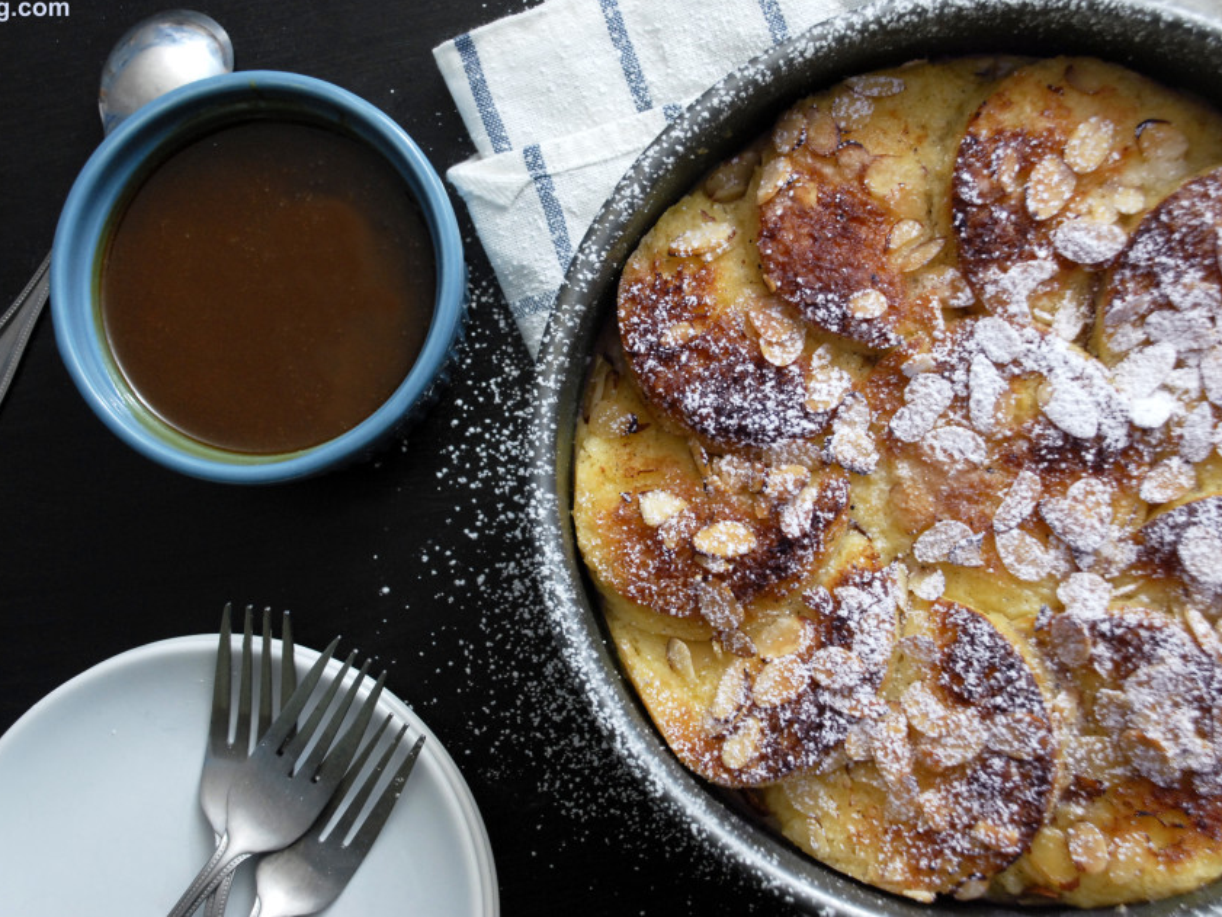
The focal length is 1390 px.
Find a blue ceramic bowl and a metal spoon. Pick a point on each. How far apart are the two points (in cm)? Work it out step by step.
Blue ceramic bowl: pixel (122, 183), depth ≈ 33.7 cm
Metal spoon: pixel (119, 99), depth ≈ 36.6 cm
Difference across the image ≈ 2.9 cm
Depth difference = 36.6 − 33.7 = 2.9 cm
Straight-line distance = √(difference across the image² + depth difference²) = √(2.9² + 2.9²) = 4.1 cm
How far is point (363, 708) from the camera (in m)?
0.332
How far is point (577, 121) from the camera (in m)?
0.348
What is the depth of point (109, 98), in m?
0.367
